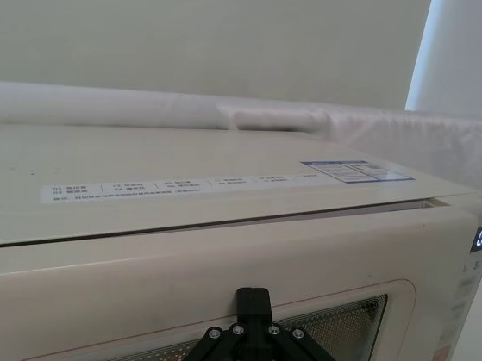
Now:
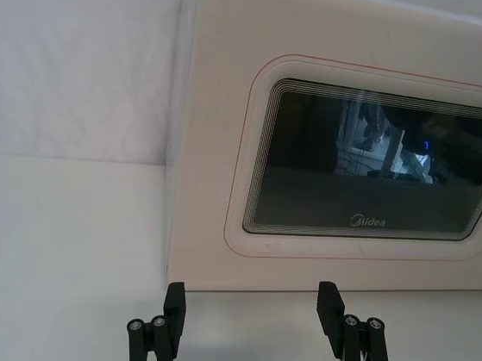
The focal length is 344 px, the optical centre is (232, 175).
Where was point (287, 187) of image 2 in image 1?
out of view
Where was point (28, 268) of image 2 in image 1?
out of view
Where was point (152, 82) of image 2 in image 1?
out of view
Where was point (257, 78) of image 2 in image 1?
out of view
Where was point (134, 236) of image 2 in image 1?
out of view
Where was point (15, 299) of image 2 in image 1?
out of view
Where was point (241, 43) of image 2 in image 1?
out of view
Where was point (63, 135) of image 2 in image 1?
out of view
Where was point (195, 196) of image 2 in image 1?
out of view
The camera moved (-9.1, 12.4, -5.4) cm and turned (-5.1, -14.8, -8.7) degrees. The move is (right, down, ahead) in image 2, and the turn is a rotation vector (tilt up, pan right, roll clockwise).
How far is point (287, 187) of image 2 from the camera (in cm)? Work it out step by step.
In image 1: out of view, so can't triangulate
Depth ≈ 26.5 cm
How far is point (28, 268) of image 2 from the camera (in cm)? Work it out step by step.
In image 1: out of view, so can't triangulate
Depth ≈ 31.8 cm
